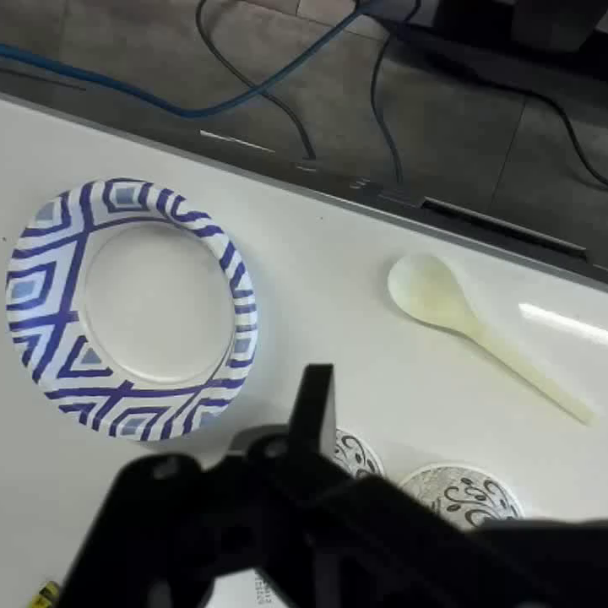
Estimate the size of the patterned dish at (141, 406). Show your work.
Physical span: about 14.8 cm
Edge pixels: (78, 187), (185, 432)
Span in the image = sqrt((185 - 78)^2 + (432 - 187)^2) = 267 px
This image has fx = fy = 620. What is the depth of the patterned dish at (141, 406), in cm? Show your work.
Distance = focal length * physical span / span in the image = 620 * 14.8 / 267 = 34.4 cm
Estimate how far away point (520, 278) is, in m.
0.34
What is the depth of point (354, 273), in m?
0.36
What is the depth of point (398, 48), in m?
1.04
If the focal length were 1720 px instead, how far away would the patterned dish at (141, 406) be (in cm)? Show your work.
Distance = focal length * physical span / span in the image = 1720 * 14.8 / 267 = 95.3 cm
